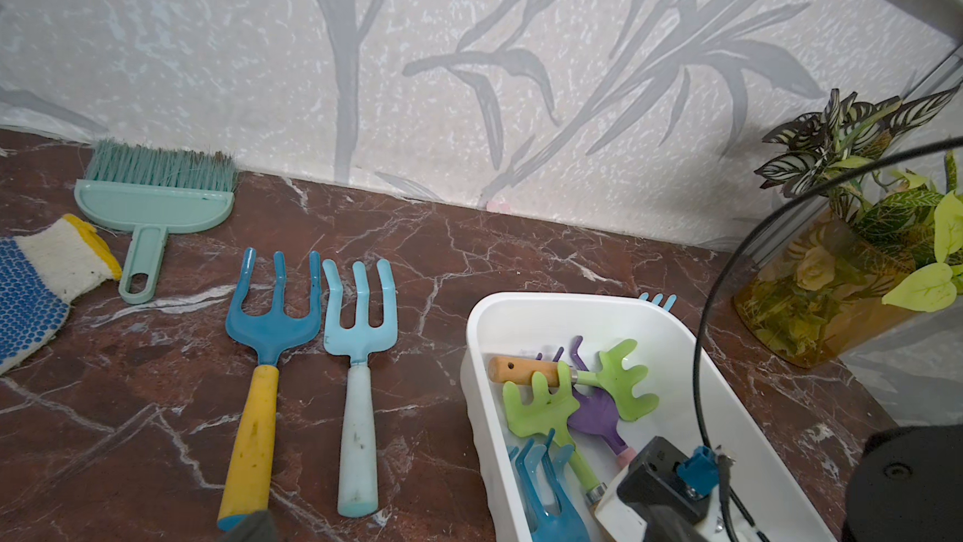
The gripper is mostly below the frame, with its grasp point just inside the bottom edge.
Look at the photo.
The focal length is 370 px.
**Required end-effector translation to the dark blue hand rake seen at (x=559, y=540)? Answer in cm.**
right: 7 centimeters / down: 15 centimeters / forward: 10 centimeters

